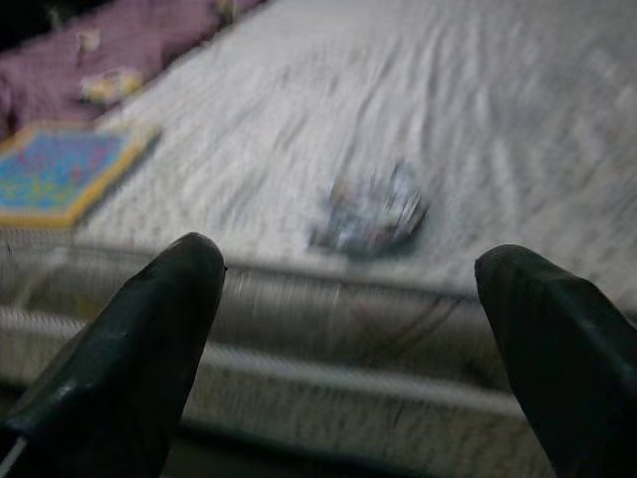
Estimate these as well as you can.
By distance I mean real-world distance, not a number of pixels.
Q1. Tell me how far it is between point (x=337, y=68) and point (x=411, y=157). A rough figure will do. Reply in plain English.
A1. Estimated: 8 inches.

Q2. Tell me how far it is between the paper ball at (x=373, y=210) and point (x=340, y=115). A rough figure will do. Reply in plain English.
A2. Estimated: 6 inches.

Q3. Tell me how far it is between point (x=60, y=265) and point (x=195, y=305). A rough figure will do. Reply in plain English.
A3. Estimated: 10 inches.

